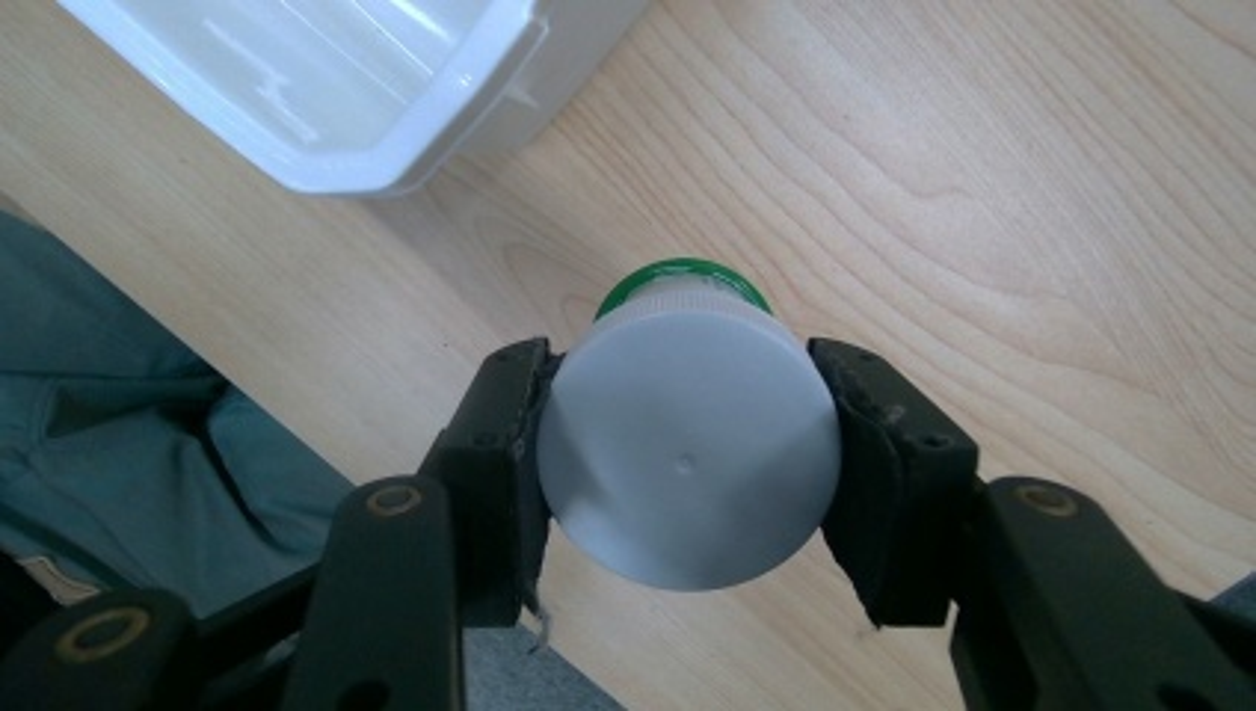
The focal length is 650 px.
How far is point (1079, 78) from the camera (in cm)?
21.2
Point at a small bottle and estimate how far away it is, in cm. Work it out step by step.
Pixel: (691, 436)
Edges: (579, 546), (790, 335)
Apparent size = √((790 - 579)² + (546 - 335)²) = 298 px
True size ≈ 3.9 cm
Depth = focal length · true size / apparent size = 650 · 3.9 / 298 = 8.5 cm
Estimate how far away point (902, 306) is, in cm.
23.9
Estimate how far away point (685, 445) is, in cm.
8.2
